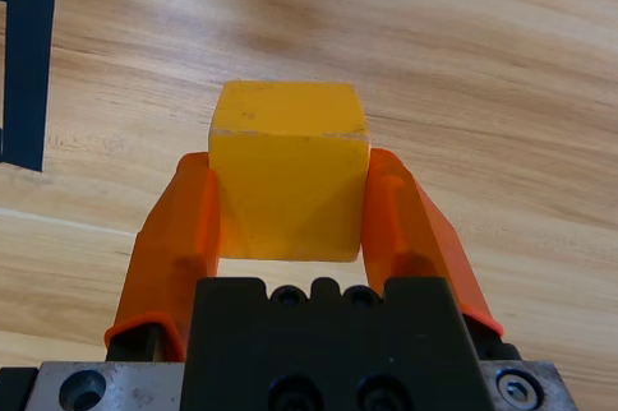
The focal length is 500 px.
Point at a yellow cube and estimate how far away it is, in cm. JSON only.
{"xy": [289, 148], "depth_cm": 12.6}
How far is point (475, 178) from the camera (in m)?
0.261
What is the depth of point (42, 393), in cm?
7.5
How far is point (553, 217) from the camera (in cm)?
27.4
